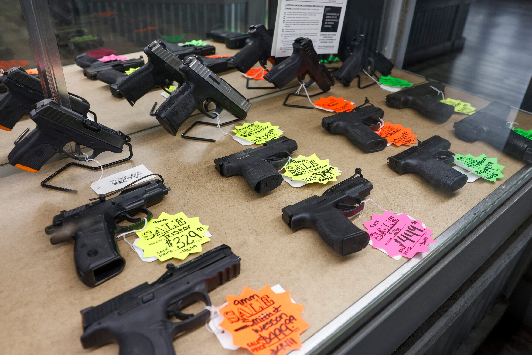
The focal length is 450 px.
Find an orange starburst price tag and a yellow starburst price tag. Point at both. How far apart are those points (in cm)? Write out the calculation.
Orange starburst price tag: at (334, 104), depth ~ 79.1 cm
Yellow starburst price tag: at (172, 237), depth ~ 47.9 cm
Gap across the image ~ 29.0 cm
Depth gap = 79.1 - 47.9 = 31.2 cm
Distance = sqrt(gap across the image**2 + depth gap**2) = sqrt(29.0**2 + 31.2**2) = 42.6 cm
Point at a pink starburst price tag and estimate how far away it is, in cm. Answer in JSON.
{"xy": [398, 234], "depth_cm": 49.6}
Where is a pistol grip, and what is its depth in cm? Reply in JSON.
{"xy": [97, 253], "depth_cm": 43.1}
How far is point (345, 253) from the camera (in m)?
0.46
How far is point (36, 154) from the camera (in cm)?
52.5
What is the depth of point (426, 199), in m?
0.55
